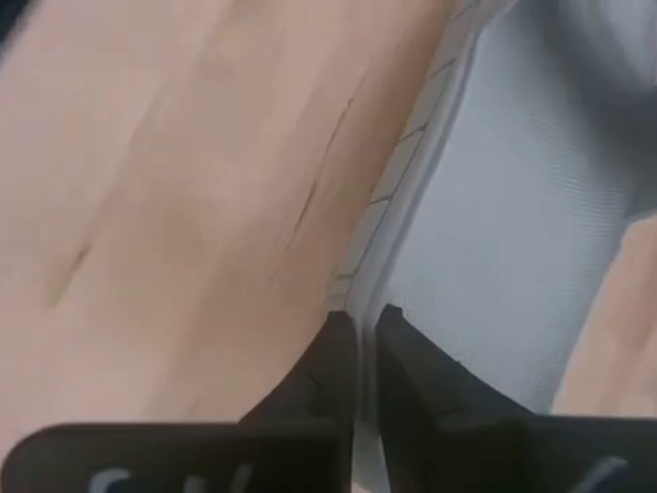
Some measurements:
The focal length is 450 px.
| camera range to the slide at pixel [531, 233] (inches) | 6.6 |
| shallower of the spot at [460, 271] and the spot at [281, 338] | spot at [460, 271] |
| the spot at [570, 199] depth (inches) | 6.9 |
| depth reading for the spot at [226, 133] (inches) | 6.9 |
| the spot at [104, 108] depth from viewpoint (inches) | 6.3 |
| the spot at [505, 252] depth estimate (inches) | 6.3 |
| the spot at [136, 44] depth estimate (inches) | 6.4 |
